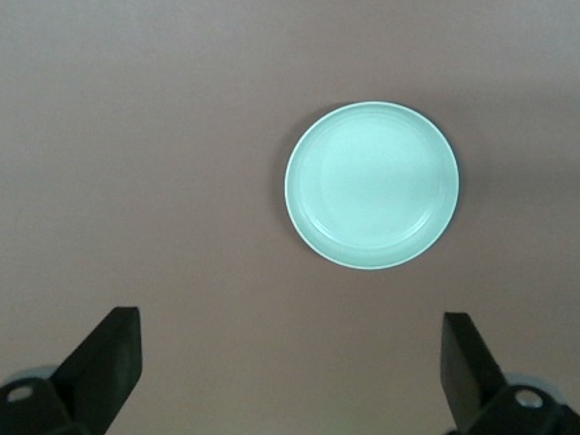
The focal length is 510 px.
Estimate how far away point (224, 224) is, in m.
0.615
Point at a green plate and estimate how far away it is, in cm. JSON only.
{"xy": [371, 174], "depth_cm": 60.2}
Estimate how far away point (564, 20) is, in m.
0.577
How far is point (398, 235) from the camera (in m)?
0.616
